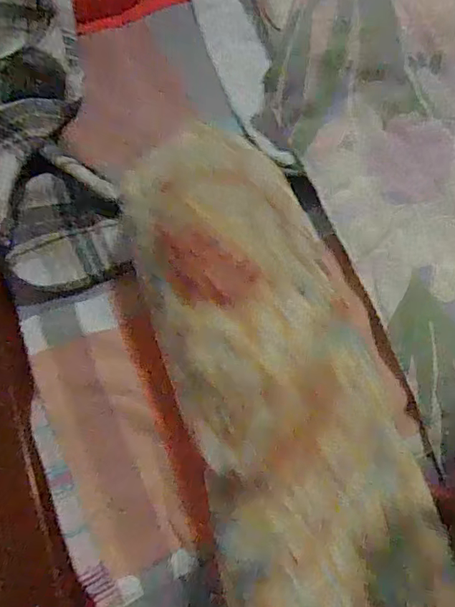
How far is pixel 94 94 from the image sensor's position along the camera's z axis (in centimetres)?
55.1

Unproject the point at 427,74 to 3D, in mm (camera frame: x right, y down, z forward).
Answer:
(198, -225, 470)

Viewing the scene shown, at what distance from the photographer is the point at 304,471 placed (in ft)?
0.907

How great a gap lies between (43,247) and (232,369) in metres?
0.242

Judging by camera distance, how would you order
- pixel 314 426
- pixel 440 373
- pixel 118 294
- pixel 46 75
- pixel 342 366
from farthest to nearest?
pixel 46 75
pixel 118 294
pixel 440 373
pixel 342 366
pixel 314 426

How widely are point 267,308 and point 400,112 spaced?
0.269 metres

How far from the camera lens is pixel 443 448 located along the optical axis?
0.365 m

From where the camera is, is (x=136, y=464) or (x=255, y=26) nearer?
(x=136, y=464)

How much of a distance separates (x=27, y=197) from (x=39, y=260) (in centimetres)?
6.3

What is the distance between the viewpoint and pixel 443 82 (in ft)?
1.541

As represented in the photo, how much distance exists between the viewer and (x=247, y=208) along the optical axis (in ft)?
1.175

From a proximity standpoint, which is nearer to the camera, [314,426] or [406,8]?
[314,426]

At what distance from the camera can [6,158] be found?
437mm

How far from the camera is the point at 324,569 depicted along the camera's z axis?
24.5 cm

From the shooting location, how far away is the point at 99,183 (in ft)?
1.533

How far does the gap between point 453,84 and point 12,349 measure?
0.478 meters

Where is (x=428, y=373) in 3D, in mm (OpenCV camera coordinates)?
(159, 56, 375)

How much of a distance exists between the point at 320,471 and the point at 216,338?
4.14 inches

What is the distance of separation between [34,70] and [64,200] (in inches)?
5.15

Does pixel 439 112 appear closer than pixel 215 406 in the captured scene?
No

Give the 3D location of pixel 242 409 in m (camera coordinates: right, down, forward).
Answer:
(0.010, 0.066, 0.302)

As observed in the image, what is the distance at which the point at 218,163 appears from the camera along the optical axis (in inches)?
14.44

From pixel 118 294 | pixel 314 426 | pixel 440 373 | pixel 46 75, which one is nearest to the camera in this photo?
pixel 314 426
